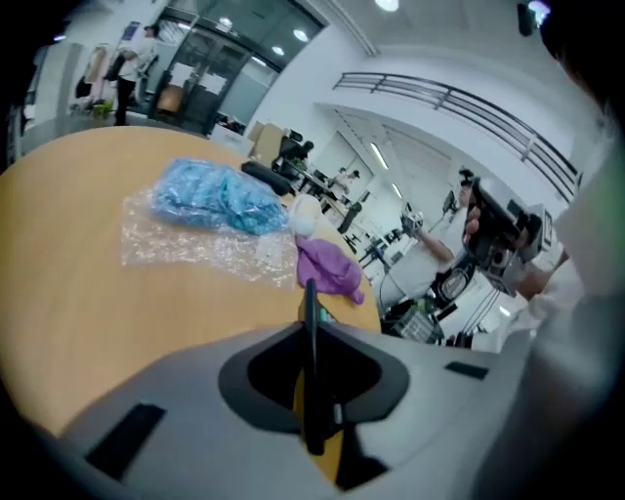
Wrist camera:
(1) What's the straight distance from pixel (196,133) over to pixel (279,116), in feet?
Solution: 6.9
(2) Can you measure pixel (269,245) to pixel (275,135), in feet?
Solution: 13.3
(3) Is the purple cloth further away from the camera than pixel (350,127)? Answer yes or no.
Solution: no
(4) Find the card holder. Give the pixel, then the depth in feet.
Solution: not found
